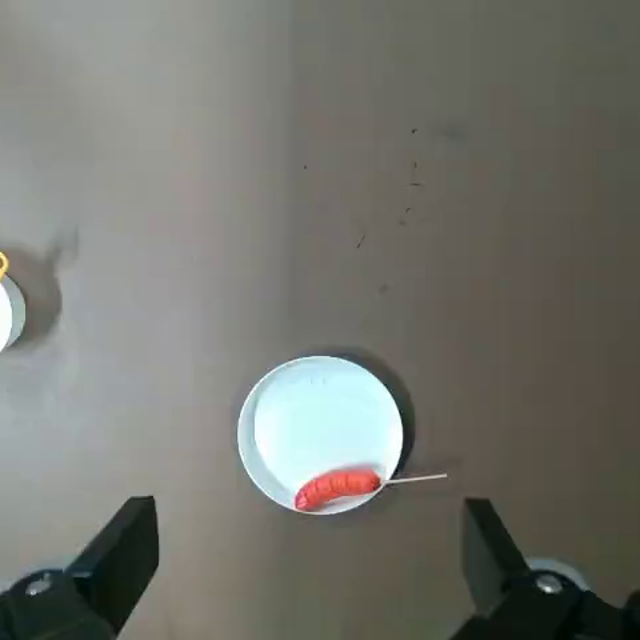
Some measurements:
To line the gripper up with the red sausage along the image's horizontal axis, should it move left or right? right
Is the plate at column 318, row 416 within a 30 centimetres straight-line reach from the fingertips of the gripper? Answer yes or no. no
